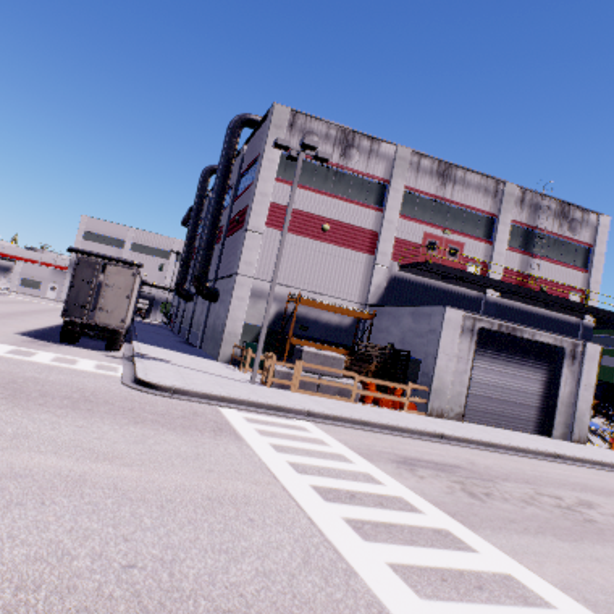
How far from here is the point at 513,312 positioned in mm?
34545

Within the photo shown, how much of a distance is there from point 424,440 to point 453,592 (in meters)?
11.6

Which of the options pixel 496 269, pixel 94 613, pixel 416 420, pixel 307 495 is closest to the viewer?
pixel 94 613

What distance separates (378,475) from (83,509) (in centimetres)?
659

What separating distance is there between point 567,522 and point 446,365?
1281 centimetres

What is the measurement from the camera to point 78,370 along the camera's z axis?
16073 millimetres

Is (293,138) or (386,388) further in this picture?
(293,138)

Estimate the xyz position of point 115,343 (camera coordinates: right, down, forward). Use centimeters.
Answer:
(-880, 163, 2347)

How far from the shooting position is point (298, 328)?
97.4ft

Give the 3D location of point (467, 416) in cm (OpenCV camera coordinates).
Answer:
(733, 493, 2433)

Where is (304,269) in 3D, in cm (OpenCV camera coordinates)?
(-16, -225, 2978)

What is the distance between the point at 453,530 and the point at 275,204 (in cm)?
2312

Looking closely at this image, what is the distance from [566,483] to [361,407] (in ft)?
25.0

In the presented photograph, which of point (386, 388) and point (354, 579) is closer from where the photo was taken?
point (354, 579)

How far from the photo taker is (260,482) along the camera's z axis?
28.4 ft

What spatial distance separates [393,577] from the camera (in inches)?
242

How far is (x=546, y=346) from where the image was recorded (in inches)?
1019

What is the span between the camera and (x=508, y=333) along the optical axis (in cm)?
2462

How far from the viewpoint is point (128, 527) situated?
19.1 feet

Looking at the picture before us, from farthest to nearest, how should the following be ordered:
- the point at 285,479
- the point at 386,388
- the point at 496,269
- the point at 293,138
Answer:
1. the point at 496,269
2. the point at 293,138
3. the point at 386,388
4. the point at 285,479

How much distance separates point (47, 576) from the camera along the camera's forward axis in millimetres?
4490

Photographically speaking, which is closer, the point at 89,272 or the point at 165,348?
the point at 89,272

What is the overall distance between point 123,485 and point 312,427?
8663 millimetres
